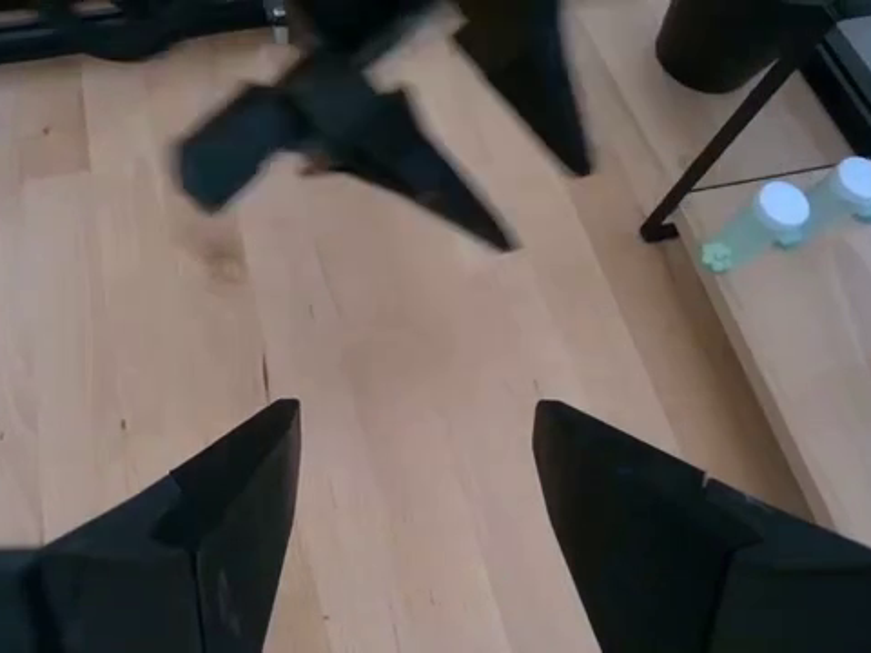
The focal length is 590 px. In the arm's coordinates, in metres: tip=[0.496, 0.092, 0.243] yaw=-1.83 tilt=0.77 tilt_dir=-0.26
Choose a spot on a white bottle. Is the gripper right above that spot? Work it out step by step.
White bottle: pixel (768, 220)
Where the gripper would land: (387, 528)
Error right in the picture ~ 0.198 m
Error up in the picture ~ 0.147 m
Picture right, in the arm's axes = (cos(yaw), sin(yaw)) = (cos(-1.83), sin(-1.83)) = (-0.256, -0.967)
Picture up, in the arm's axes = (-sin(yaw), cos(yaw)) = (0.967, -0.256)
Move = error right * picture right + error up * picture up = 0.198 * (-0.256, -0.967) + 0.147 * (0.967, -0.256) = (0.091, -0.229) m
New position = tip + move = (0.496, 0.092) + (0.091, -0.229) = (0.587, -0.137) m
Distance to move = sqrt(0.091**2 + (-0.229)**2) = 0.246 m
Lined up (within 0.02 m)? 0.246 >= 0.02, so no
